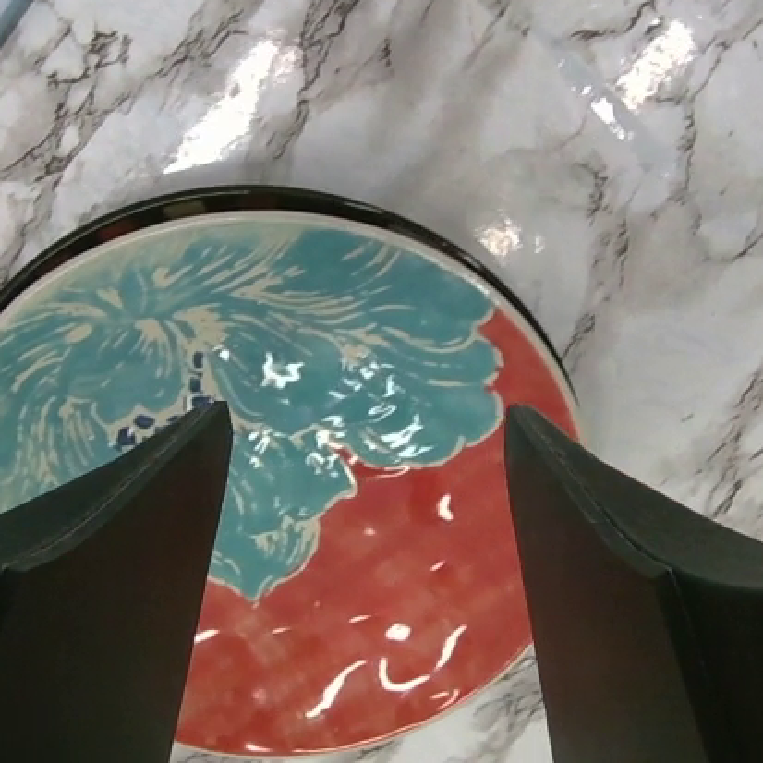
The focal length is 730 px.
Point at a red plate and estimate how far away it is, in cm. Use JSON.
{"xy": [374, 653], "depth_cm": 28.1}
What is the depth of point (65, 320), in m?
0.217
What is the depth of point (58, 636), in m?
0.077
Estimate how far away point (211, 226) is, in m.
0.205
